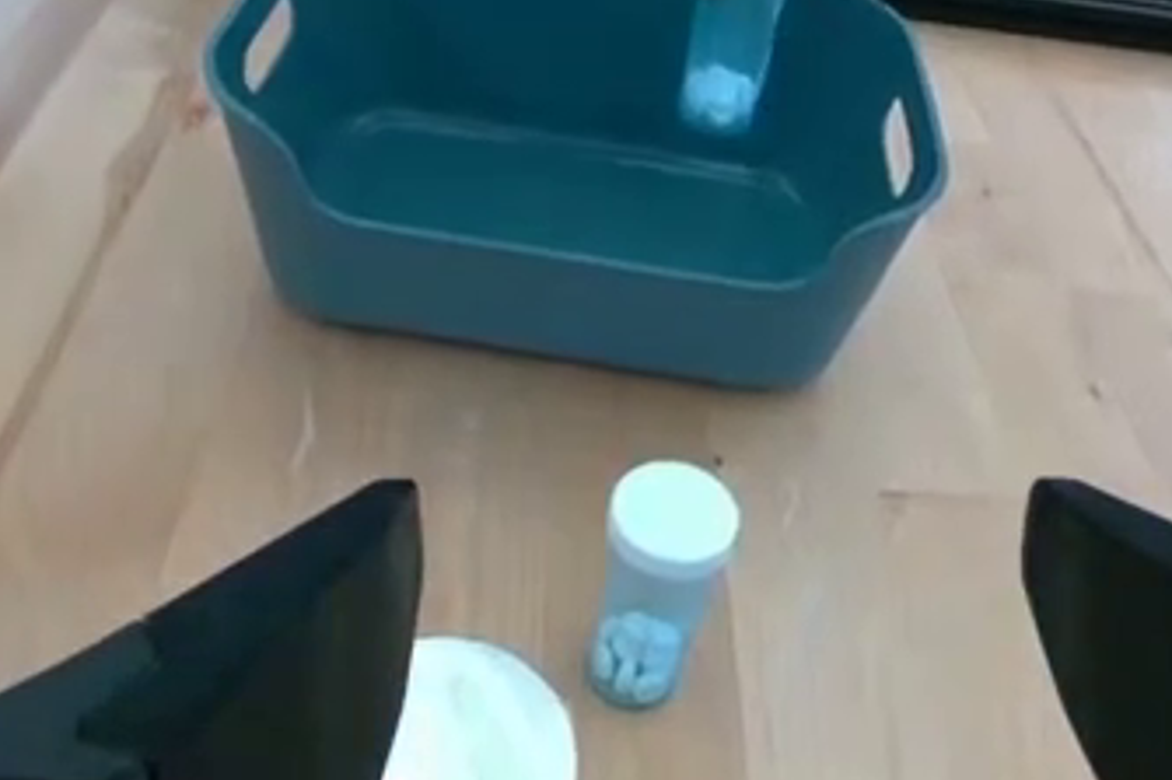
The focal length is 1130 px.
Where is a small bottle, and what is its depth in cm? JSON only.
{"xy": [669, 498], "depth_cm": 23.2}
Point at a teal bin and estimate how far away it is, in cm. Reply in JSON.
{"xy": [502, 204], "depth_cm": 39.8}
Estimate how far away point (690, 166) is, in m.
0.426
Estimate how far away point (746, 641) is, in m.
0.281
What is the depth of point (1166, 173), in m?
0.486
